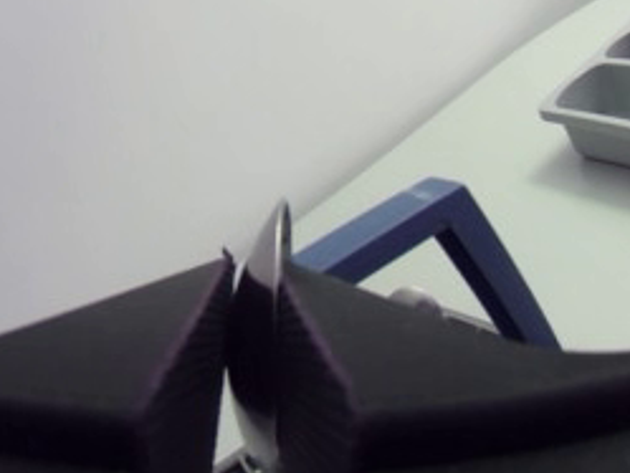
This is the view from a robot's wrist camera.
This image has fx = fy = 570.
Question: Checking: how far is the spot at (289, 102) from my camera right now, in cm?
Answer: About 67.2 centimetres.

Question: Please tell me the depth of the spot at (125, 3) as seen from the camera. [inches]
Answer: About 22.4 inches.

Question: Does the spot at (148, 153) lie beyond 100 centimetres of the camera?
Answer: No.

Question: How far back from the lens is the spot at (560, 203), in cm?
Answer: About 45.2 centimetres.

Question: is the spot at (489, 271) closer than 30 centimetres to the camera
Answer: Yes.

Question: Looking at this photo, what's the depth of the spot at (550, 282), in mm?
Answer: About 390 millimetres.

